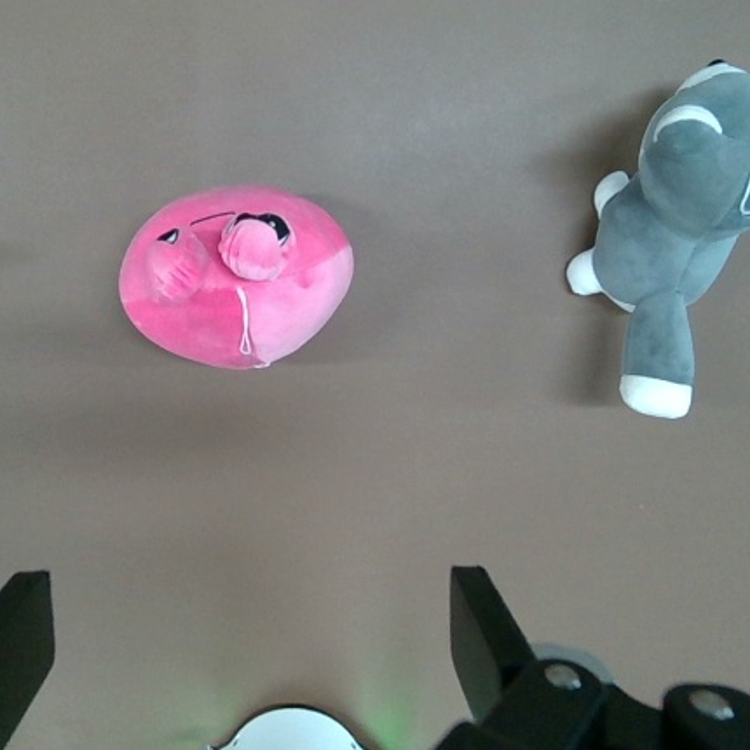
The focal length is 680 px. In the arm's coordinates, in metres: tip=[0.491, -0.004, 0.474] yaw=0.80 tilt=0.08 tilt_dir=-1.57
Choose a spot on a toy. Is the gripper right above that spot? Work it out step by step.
Toy: at (238, 276)
Where the gripper would land: (305, 329)
Offset right in the picture ≈ -0.045 m
Offset up in the picture ≈ 0.046 m
Picture right, in the arm's axes = (cos(yaw), sin(yaw)) = (cos(0.80), sin(0.80)) = (0.697, 0.717)
Picture up, in the arm's axes = (-sin(yaw), cos(yaw)) = (-0.717, 0.697)
Move = offset right * picture right + offset up * picture up = -0.045 * (0.697, 0.717) + 0.046 * (-0.717, 0.697) = (-0.064, 0.000) m
Target = tip + move = (0.491, -0.004) + (-0.064, 0.000) = (0.427, -0.004) m
Length of the move = sqrt((-0.064)^2 + 0.000^2) = 0.064 m
Lined up (within 0.02 m)? 0.064 >= 0.02, so no
